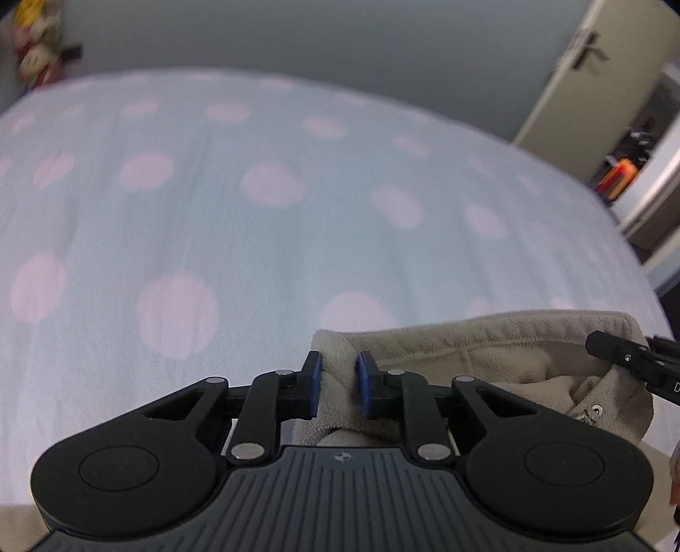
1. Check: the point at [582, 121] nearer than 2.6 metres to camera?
Yes.
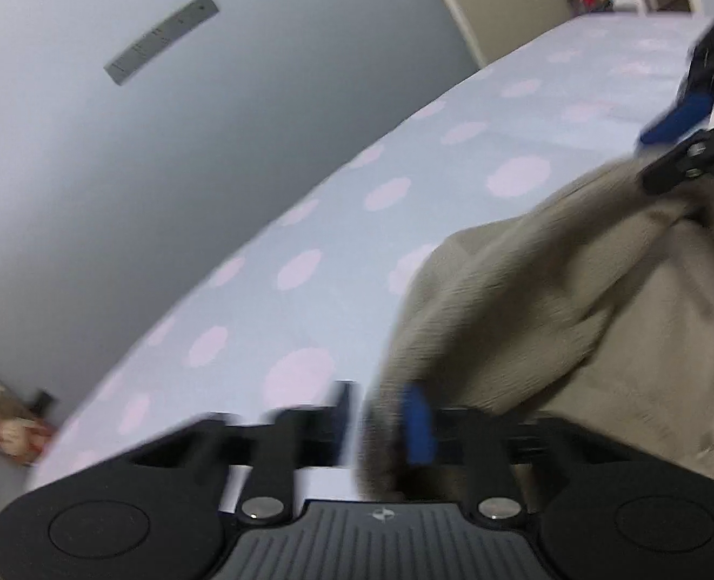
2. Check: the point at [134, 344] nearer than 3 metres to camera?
Yes.
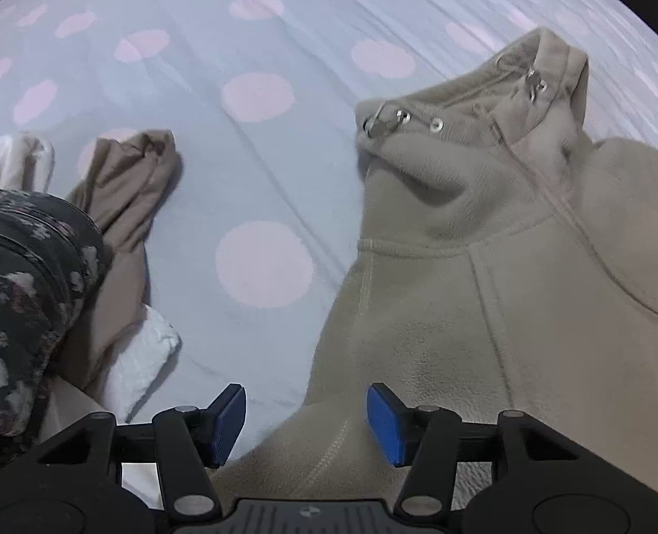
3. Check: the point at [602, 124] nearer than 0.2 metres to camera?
No.
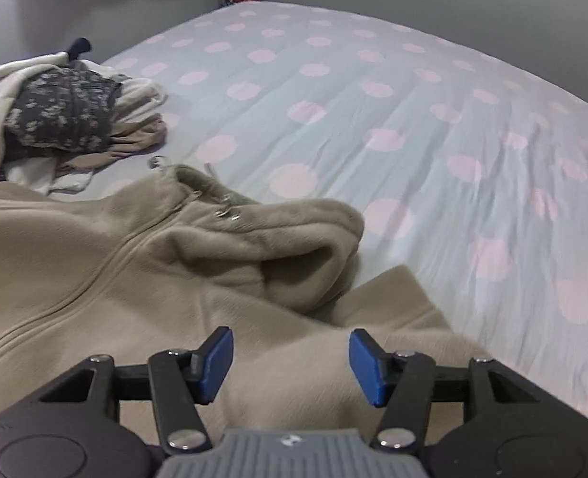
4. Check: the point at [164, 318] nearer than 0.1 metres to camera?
No.
